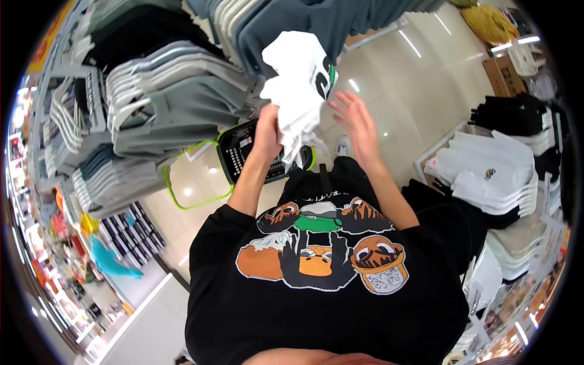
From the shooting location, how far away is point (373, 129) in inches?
12.91

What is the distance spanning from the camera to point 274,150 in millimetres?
355

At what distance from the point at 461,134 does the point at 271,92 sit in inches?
52.19

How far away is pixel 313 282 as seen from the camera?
0.222m

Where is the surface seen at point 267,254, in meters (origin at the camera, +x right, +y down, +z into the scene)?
(-0.035, 0.114, 0.279)

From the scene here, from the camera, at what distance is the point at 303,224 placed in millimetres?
341

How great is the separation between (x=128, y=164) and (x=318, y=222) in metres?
0.794

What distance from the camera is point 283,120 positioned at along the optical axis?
0.277 meters

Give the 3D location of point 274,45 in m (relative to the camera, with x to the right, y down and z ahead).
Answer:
(-0.032, -0.296, 0.325)

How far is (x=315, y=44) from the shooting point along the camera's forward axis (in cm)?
32.3

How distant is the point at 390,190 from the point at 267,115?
0.282 m

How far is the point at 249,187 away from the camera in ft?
1.222

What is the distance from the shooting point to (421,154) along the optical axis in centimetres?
129.6

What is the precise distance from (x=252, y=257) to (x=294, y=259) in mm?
68

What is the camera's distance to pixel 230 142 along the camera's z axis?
3.429 ft

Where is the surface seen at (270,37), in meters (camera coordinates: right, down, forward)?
(-0.052, -0.392, 0.394)

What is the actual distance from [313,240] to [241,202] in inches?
6.74

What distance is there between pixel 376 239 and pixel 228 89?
0.585 meters
